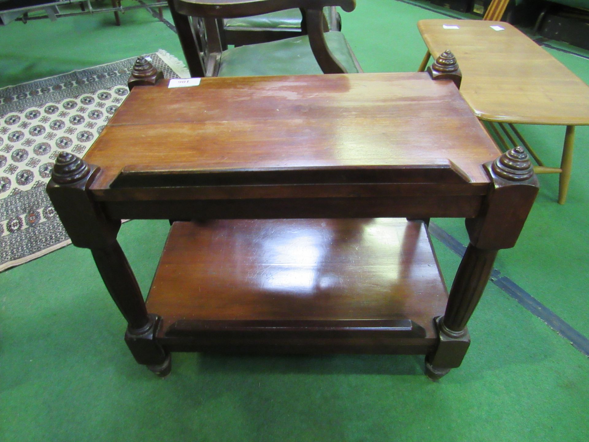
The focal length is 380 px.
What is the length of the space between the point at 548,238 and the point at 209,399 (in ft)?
3.99

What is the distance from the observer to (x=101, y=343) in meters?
1.04

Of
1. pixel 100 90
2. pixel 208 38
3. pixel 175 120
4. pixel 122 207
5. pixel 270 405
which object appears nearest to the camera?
pixel 122 207

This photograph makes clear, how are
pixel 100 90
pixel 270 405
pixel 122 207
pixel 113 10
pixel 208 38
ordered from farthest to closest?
pixel 113 10 > pixel 100 90 > pixel 208 38 > pixel 270 405 > pixel 122 207

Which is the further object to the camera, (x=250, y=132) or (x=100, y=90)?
(x=100, y=90)

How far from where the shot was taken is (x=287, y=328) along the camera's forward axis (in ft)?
2.79

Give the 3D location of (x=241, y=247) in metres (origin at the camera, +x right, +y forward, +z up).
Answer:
(-0.15, 1.08, -0.07)

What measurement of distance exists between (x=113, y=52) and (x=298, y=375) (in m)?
2.58

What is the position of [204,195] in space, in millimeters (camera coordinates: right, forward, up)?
(-143, 602, 40)

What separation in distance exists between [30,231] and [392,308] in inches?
50.2

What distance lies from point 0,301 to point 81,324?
301 mm

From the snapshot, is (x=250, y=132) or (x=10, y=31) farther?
(x=10, y=31)

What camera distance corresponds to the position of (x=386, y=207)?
2.03 feet

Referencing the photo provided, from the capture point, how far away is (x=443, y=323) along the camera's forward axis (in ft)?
2.74

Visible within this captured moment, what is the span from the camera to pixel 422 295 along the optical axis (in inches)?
37.0

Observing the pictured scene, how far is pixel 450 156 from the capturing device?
648 mm

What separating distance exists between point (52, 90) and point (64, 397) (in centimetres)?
183

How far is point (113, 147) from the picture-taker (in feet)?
2.32

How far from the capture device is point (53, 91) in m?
2.12

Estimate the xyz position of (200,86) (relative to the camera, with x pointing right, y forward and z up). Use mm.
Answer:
(-219, 889, 315)

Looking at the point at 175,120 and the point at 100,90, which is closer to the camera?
the point at 175,120

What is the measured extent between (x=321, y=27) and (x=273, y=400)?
1.00 m

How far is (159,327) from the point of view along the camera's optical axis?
0.88m
